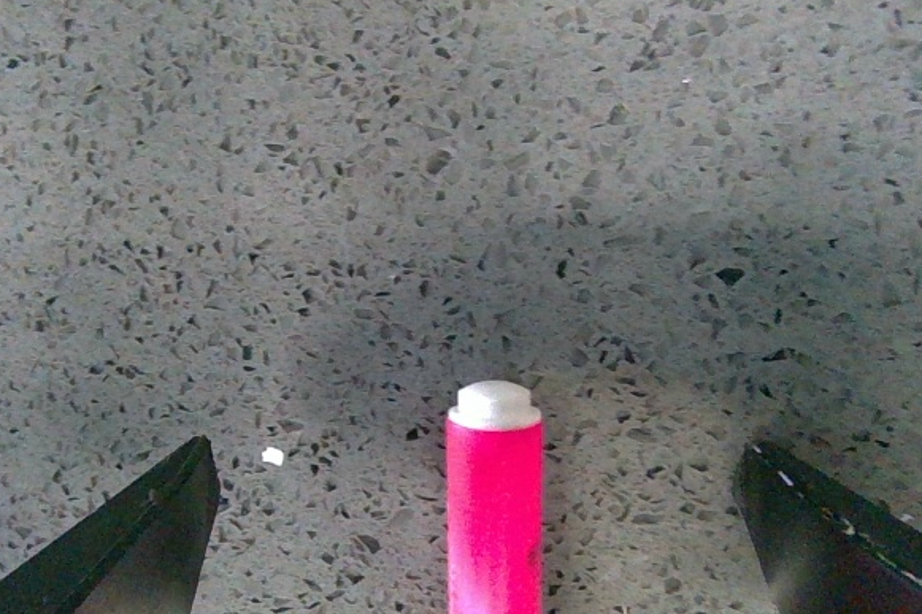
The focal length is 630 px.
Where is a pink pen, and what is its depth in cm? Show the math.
Location: (494, 424)
Edges: (448, 535), (541, 535)
Apparent span = 541 - 448 = 93 px
Real span ≈ 1.4 cm
Distance from the camera = focal length · real span / apparent span = 630 · 1.4 / 93 = 9.5 cm
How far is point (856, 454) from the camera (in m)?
0.10
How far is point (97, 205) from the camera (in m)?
0.12
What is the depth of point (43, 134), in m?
0.12
